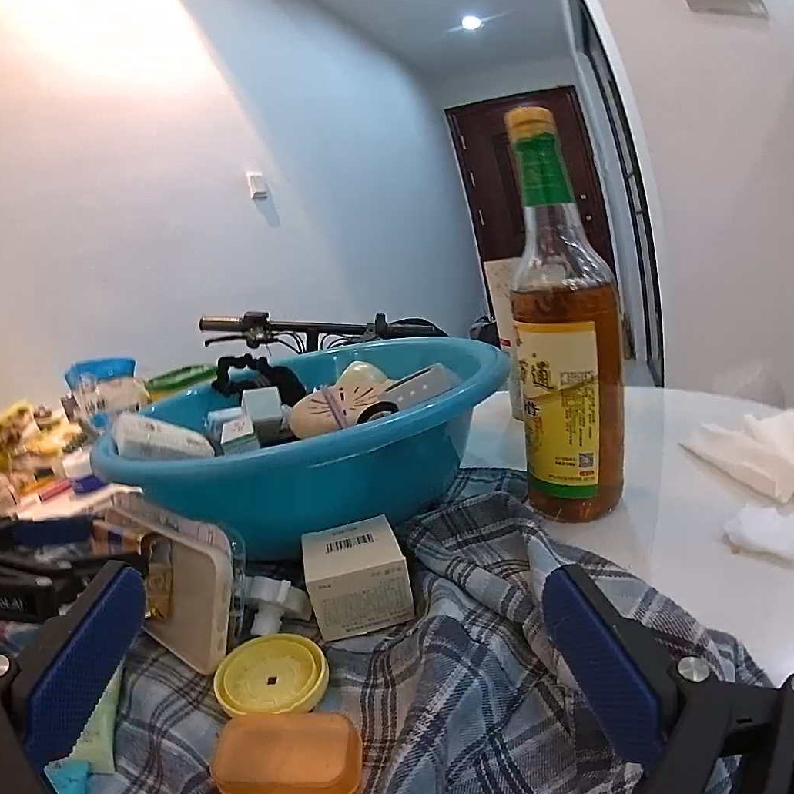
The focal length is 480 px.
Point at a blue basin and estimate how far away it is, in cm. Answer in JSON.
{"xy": [390, 465], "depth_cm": 27.9}
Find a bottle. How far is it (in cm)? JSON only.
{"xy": [566, 305], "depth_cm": 24.5}
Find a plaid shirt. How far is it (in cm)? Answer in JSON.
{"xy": [494, 782], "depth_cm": 13.7}
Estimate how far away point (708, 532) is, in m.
0.230
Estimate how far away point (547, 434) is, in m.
0.282
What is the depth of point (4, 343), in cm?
79.8
